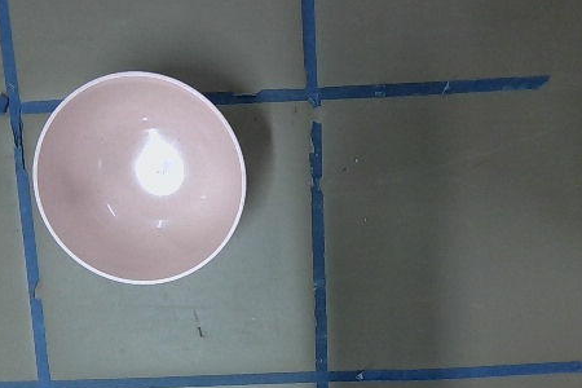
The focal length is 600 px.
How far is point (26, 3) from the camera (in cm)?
46.6
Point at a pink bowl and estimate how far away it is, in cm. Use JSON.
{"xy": [140, 167], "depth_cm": 47.9}
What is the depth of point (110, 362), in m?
0.52
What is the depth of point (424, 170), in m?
0.48
